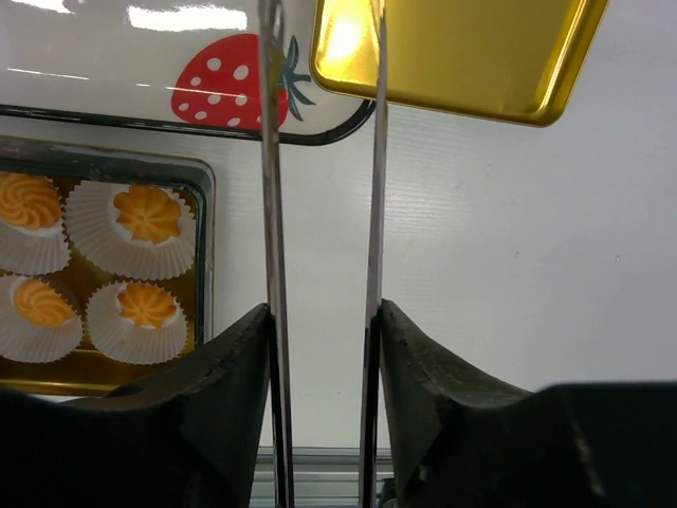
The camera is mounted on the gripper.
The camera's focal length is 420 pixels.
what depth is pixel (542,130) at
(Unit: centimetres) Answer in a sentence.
It's 29.2 centimeters away.

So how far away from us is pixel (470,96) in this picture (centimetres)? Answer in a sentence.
Its depth is about 27.5 centimeters.

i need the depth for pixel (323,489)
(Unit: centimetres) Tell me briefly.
46.3 centimeters or so.

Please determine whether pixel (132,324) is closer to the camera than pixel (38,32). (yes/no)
no

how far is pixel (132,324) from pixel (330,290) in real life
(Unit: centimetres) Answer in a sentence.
My estimate is 15.6 centimeters.

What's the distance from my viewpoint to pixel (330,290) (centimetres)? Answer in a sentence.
I'd say 34.0 centimeters.

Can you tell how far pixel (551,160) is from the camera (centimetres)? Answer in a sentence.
It's about 30.3 centimeters away.

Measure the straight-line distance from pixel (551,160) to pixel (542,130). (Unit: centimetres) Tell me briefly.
Around 2.5 centimeters.

